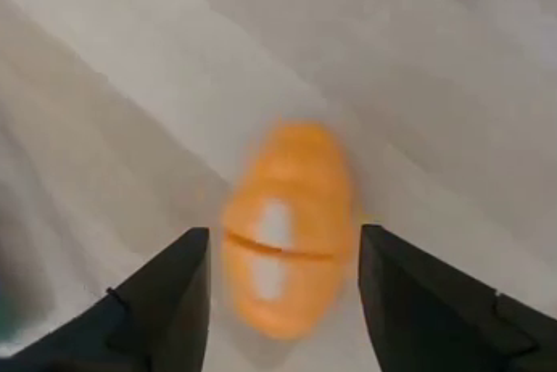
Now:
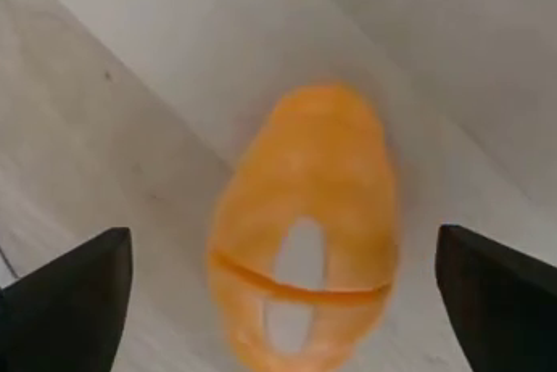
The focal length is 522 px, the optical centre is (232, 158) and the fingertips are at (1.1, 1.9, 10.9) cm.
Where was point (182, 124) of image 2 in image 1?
[197, 159]
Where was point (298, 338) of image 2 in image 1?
[278, 286]
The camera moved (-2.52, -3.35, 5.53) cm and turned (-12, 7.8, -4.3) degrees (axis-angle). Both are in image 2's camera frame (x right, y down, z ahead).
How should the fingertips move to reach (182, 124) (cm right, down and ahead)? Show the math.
Match in image 1: (197, 159)
Lens distortion: small
Corrected for the turn = (197, 159) rotated by (12, -7.8, 4.3) degrees = (127, 41)
Shift in y = 41 - 124 = -83 px
Pixels from centre = 41 - 158 = -117 px
Depth = (focal length × move down - pixels from centre × move ahead) / shift = (522 × (-3.35) - (-117) × 5.53) / (-83) = (-1748.7 - (-647.01)) / (-83) = -1101.69 / (-83) = 13.3 cm
Right of the camera = (x - centre x) × depth / focal length = (182 - 232) × 13.3 / 522 = -1.3 cm
Down from the camera = (y - centre y) × depth / focal length = (124 - 158) × 13.3 / 522 = -0.9 cm
Offset = (right, down, depth) - fingertips = (-1.3, -0.9, 13.3) - (1.1, 1.9, 10.9) = (-2.4, -2.8, 2.4) cm
Between the fingers? no
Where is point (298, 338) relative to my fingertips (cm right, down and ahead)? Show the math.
Match in image 1: (278, 286)
Lens distortion: small
Corrected for the turn = (278, 286) rotated by (12, -7.8, 4.3) degrees = (201, 174)
Shift in y = 174 - 338 = -164 px
Pixels from centre = 174 - 158 = 16 px
Depth = (focal length × move down - pixels from centre × move ahead) / shift = (522 × (-3.35) - 16 × 5.53) / (-164) = (-1748.7 - 88.48) / (-164) = -1837.18 / (-164) = 11.2 cm
Right of the camera = (x - centre x) × depth / focal length = (298 - 232) × 11.2 / 522 = 1.4 cm
Down from the camera = (y - centre y) × depth / focal length = (338 - 158) × 11.2 / 522 = 3.9 cm
Offset = (right, down, depth) - fingertips = (1.4, 3.9, 11.2) - (1.1, 1.9, 10.9) = (0.3, 2.0, 0.3) cm
Between the fingers? no
